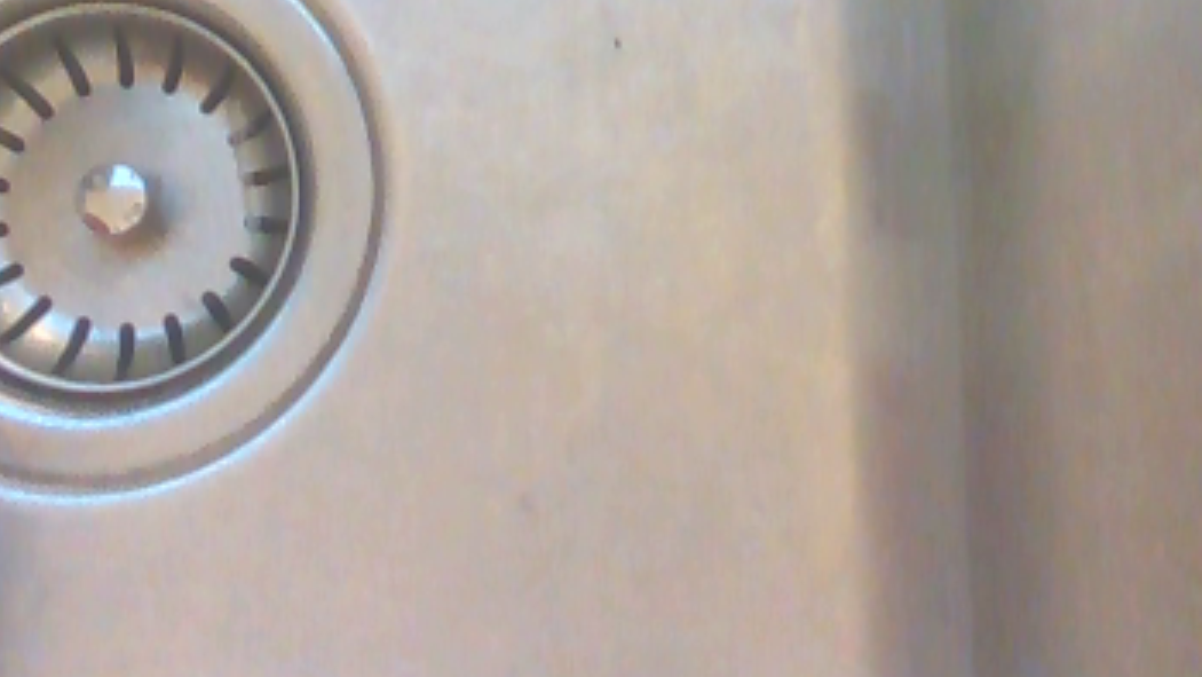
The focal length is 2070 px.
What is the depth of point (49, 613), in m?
0.40
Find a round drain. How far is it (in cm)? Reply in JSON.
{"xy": [101, 173], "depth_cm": 41.1}
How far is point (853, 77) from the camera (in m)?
0.41
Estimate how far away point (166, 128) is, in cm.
41.2
